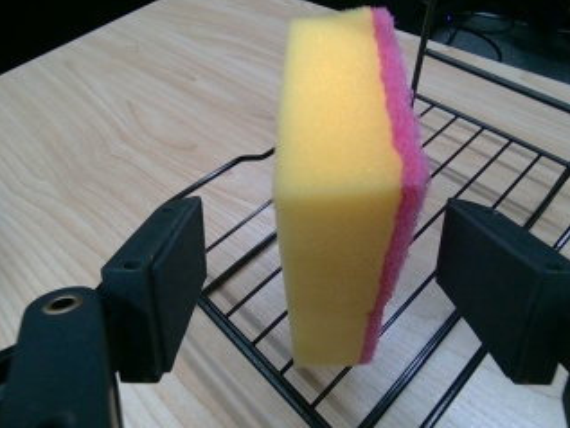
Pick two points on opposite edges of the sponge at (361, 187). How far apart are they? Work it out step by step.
Actual size ≈ 2.8 cm
Edges: (274, 187), (427, 187)
Apparent size = 427 − 274 = 153 px
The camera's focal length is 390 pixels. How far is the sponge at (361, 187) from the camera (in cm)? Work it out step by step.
Depth = focal length × actual size / apparent size = 390 × 2.8 / 153 = 7.1 cm
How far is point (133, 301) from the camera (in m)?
0.069
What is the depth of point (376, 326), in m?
0.119
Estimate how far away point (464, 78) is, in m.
0.330
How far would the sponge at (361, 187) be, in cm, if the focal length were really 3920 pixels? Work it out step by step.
Depth = focal length × actual size / apparent size = 3920 × 2.8 / 153 = 71.7 cm
